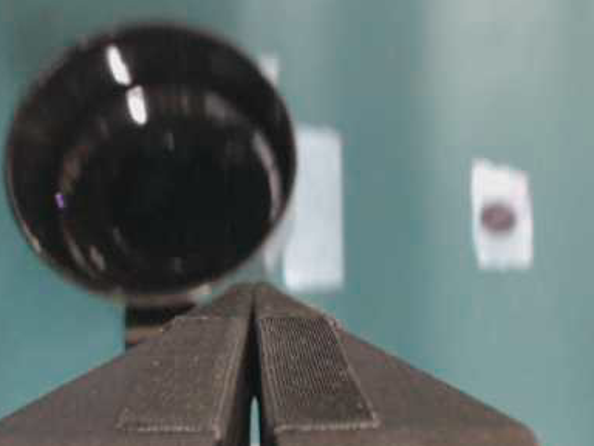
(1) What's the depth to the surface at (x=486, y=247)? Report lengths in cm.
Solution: Roughly 29.9 cm from the viewpoint.
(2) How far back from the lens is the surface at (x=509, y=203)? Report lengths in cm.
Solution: Approximately 30.2 cm.
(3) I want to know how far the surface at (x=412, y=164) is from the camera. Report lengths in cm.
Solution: About 30.4 cm.
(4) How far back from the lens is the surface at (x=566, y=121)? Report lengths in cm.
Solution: Around 30.7 cm.
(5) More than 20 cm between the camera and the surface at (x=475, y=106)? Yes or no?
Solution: yes
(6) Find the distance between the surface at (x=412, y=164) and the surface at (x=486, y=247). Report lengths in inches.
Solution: I get 1.3 in.
